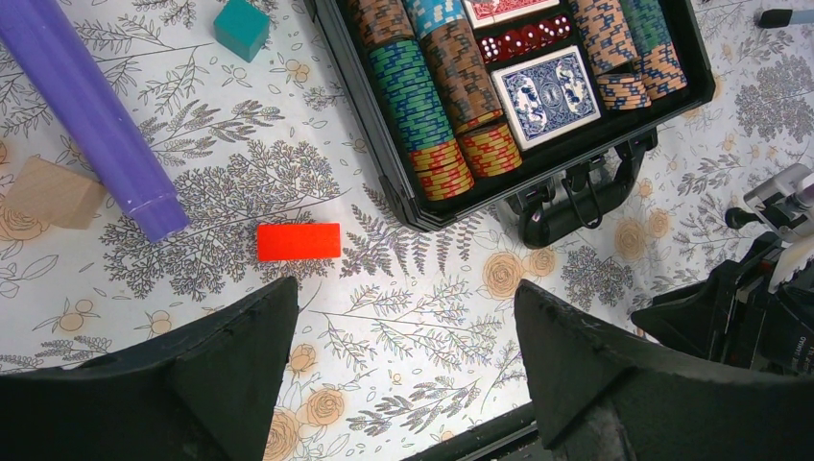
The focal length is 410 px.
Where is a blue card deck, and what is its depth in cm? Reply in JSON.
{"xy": [543, 85], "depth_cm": 33.4}
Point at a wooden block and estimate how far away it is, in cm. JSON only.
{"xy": [55, 196], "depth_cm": 21.9}
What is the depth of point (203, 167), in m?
0.27
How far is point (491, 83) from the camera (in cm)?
32.3
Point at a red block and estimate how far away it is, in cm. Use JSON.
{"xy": [289, 242], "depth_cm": 27.4}
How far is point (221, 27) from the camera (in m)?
0.26
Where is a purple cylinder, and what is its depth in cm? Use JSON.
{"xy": [40, 38], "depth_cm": 21.7}
